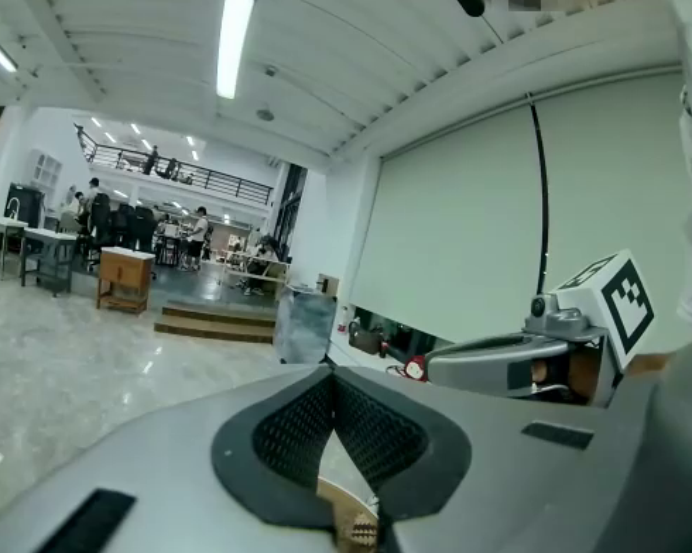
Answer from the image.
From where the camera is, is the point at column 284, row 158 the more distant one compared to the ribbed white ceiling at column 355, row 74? yes
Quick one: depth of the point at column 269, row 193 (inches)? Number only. 178.7
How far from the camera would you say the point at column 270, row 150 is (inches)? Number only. 104.9
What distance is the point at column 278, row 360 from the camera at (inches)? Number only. 84.0
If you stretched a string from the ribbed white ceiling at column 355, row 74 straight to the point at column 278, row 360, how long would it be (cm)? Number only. 292.6
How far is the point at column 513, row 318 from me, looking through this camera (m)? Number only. 1.126
